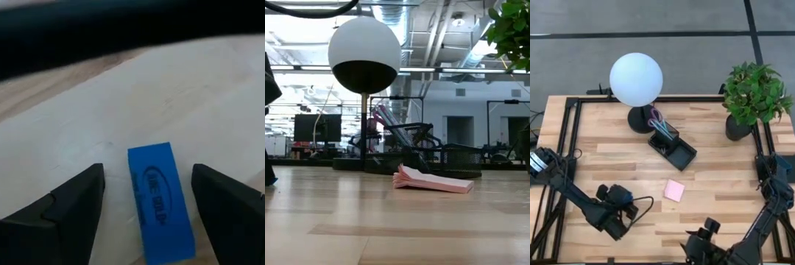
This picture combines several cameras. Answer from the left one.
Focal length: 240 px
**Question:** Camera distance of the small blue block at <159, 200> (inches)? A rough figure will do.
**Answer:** 4

